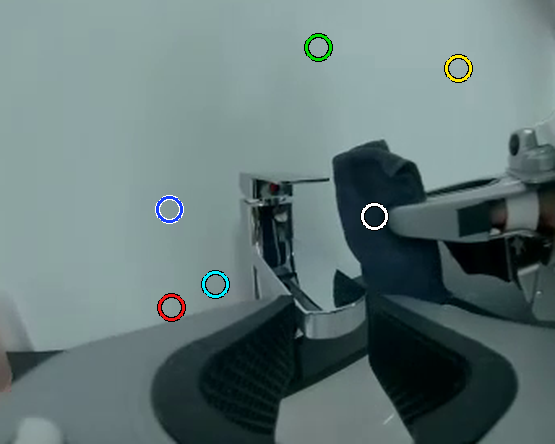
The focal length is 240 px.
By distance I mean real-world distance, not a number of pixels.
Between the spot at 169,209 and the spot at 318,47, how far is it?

Roughly 269 mm in a straight line.

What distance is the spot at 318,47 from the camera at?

About 267 mm from the camera.

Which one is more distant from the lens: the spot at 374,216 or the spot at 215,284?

I'd go with the spot at 215,284.

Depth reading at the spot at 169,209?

Roughly 249 mm.

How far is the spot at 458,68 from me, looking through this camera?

Close to 400 mm.

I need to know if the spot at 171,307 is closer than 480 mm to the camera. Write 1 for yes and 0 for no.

1

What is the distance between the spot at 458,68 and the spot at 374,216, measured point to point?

Just about 534 mm.

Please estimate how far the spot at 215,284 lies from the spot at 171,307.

My estimate is 55 mm.

